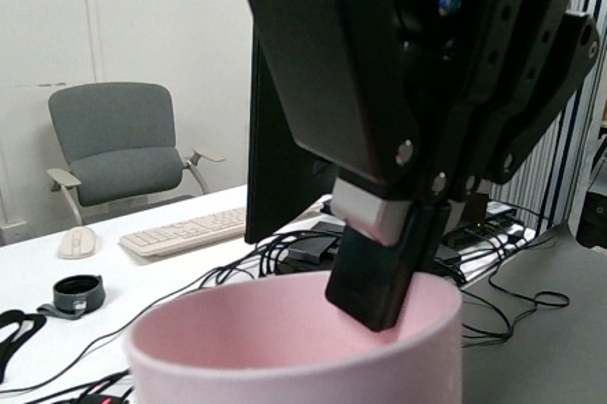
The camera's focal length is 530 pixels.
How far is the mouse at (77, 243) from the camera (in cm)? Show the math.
Real size ≈ 6.7 cm
Endpoints: (61, 243), (96, 243)
Size in the image = 96 - 61 = 35 px
Distance from the camera = focal length · real size / size in the image = 530 · 6.7 / 35 = 101.5 cm
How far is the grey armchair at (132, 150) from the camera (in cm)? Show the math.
Real size ≈ 43.2 cm
Endpoints: (115, 82), (143, 194)
Size in the image = √((143 - 115)² + (194 - 82)²) = 115 px
Distance from the camera = focal length · real size / size in the image = 530 · 43.2 / 115 = 199.1 cm
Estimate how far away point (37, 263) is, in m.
0.981
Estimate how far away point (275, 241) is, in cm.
100.3
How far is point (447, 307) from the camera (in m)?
0.122
